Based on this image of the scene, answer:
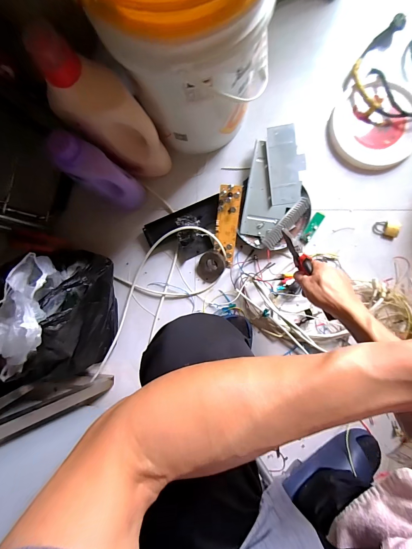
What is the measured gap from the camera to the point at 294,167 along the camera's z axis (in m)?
0.680

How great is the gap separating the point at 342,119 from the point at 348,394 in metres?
0.739

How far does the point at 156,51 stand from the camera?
39.3 cm

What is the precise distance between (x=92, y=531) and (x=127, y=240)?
66.5 cm

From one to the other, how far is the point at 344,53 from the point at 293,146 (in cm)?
40.7

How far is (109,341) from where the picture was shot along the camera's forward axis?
0.698 meters

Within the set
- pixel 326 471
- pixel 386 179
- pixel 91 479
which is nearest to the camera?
pixel 91 479

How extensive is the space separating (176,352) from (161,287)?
484 millimetres

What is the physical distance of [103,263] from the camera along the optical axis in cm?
67.1

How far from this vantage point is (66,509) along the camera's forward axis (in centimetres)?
16.1

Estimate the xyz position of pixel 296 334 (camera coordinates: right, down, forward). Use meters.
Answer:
(0.227, 0.150, 0.685)

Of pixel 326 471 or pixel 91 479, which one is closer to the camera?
pixel 91 479

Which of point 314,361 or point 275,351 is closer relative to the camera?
point 314,361

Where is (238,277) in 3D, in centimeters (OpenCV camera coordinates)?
(8.3, 0.8, 69.9)

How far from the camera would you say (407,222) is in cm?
68.3

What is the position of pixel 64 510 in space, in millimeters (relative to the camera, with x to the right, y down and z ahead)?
(-83, 139, 161)

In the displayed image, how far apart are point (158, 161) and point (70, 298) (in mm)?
386

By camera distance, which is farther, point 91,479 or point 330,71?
point 330,71

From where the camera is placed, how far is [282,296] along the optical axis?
0.710m

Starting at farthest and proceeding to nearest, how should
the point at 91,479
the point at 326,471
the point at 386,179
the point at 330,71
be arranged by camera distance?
the point at 330,71, the point at 386,179, the point at 326,471, the point at 91,479

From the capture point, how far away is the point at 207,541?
1.039 ft

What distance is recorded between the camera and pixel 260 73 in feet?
1.834

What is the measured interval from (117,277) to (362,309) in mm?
577
